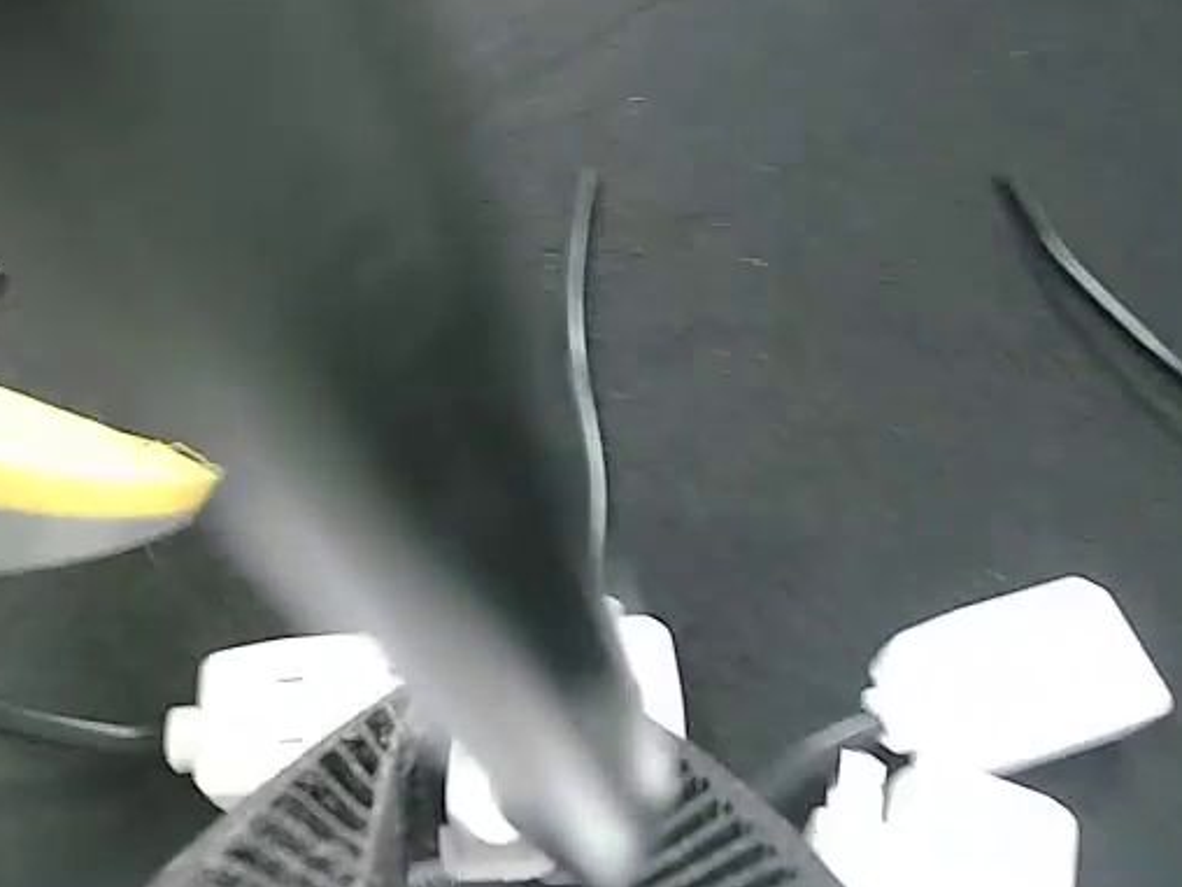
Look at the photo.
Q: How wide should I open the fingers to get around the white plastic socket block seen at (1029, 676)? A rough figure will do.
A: 3 centimeters
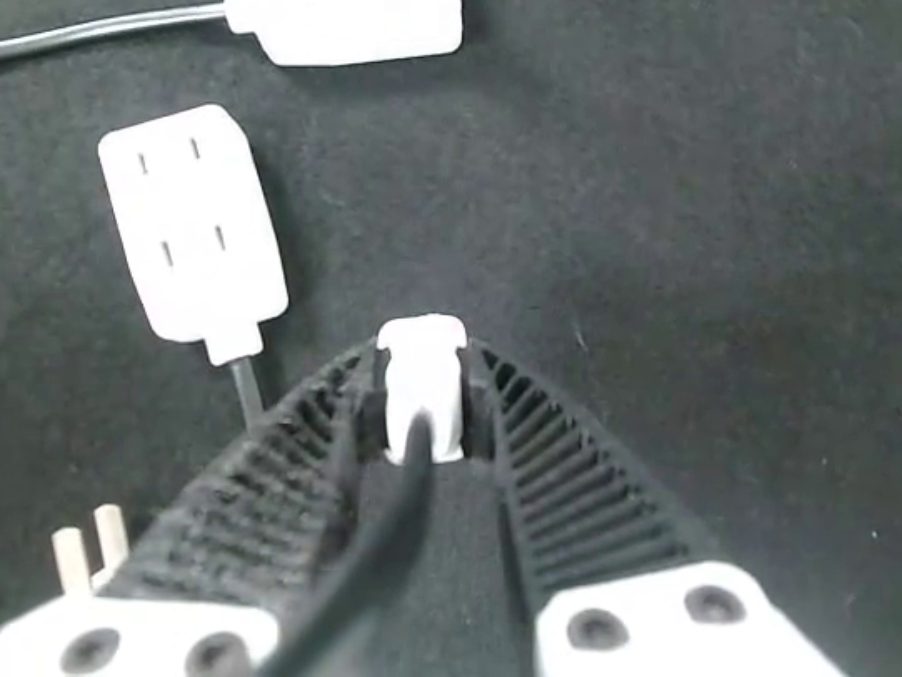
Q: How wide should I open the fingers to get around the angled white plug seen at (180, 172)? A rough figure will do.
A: 3 centimeters
